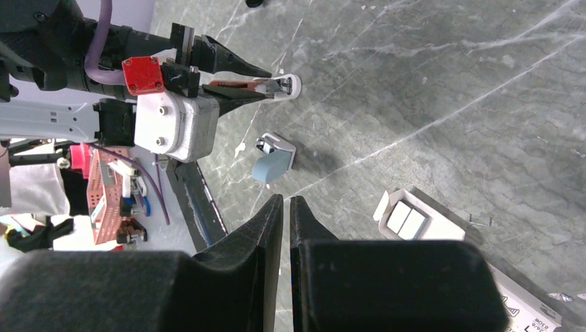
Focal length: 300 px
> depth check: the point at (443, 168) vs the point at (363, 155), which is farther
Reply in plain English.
The point at (363, 155), by depth.
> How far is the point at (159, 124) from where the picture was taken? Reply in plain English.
Looks like 179 mm.
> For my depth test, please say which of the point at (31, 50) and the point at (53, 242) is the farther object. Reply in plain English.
That's the point at (53, 242).
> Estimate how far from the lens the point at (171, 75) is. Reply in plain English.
172 mm.
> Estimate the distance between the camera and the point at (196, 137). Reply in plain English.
Close to 185 mm.
